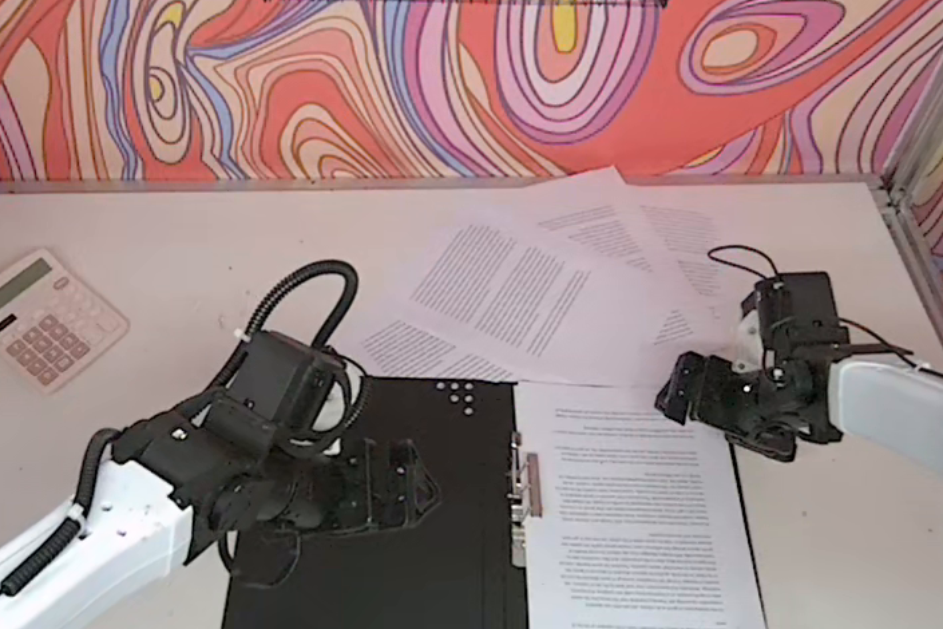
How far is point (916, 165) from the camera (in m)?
1.24
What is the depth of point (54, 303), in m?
1.08
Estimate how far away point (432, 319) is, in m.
1.11
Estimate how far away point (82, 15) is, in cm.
108.8
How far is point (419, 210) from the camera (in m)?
1.27
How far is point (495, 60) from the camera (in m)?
1.15
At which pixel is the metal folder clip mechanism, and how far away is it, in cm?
(526, 466), 96.8 cm
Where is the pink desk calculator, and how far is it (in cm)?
(39, 312), 107.9 cm
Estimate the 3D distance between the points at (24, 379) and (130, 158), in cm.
34.0
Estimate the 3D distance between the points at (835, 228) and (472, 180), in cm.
45.4
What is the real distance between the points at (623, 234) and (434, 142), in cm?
26.3
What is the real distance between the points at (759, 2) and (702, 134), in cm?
19.3
